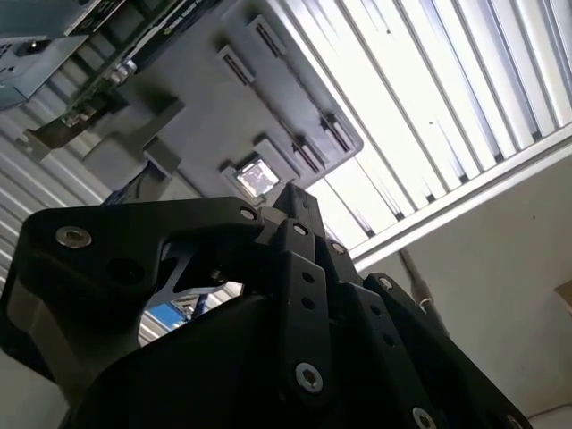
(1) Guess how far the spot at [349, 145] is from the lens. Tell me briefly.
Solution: It's 35.6 cm away.
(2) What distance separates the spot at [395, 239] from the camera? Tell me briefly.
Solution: It's roughly 42.7 cm from the lens.
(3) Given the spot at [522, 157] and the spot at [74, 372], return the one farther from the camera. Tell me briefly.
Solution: The spot at [522, 157] is farther.
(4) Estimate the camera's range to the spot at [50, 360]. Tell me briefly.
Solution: 6.6 cm or so.
